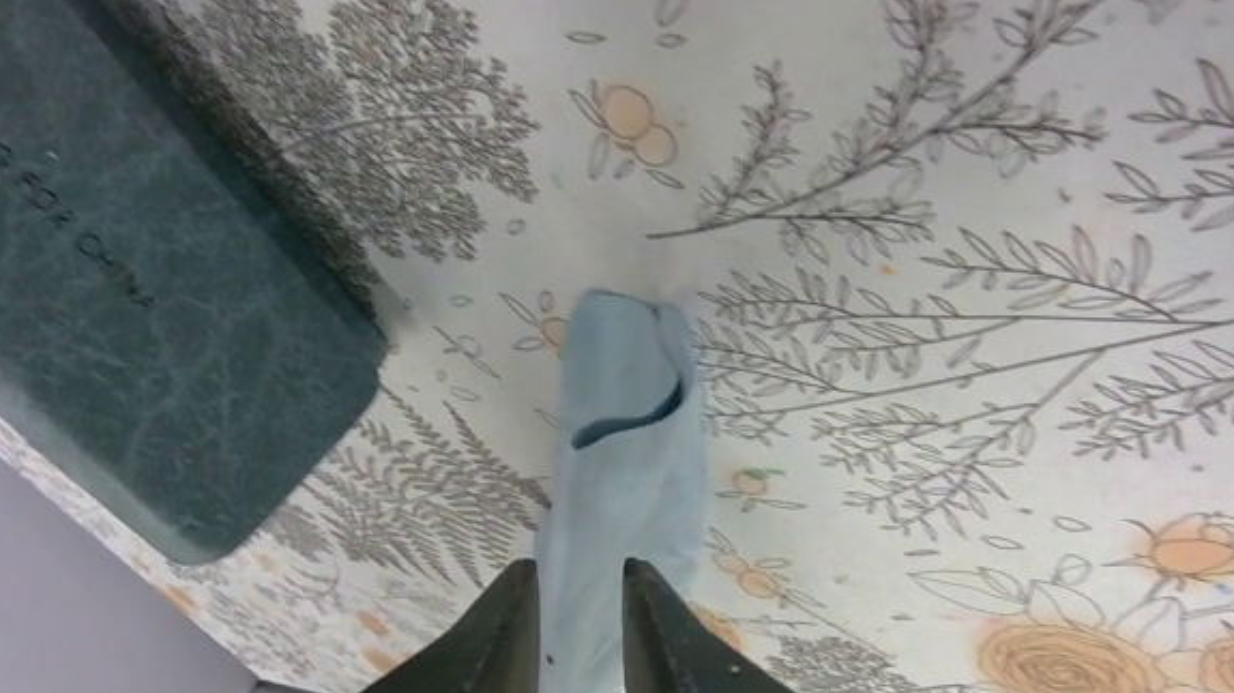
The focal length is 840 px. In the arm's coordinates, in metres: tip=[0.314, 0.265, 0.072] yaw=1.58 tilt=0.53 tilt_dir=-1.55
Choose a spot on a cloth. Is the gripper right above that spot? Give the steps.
Cloth: at (632, 490)
Where the gripper would land: (720, 371)
Error right in the image ≈ -0.011 m
Error up in the image ≈ -0.030 m
Image right, in the arm's axes = (cos(yaw), sin(yaw)) = (cos(1.58), sin(1.58)) = (-0.009, 1.000)
Image up, in the arm's axes = (-sin(yaw), cos(yaw)) = (-1.000, -0.009)
Move = error right · image right + error up · image up = -0.011 · (-0.009, 1.000) + (-0.030) · (-1.000, -0.009) = (0.030, -0.011) m
Target = tip + move = (0.314, 0.265) + (0.030, -0.011) = (0.344, 0.254) m
Length of the move = √(0.030² + (-0.011)²) = 0.032 m
Lined up (within 0.02 m)? 0.032 ≥ 0.02, so no
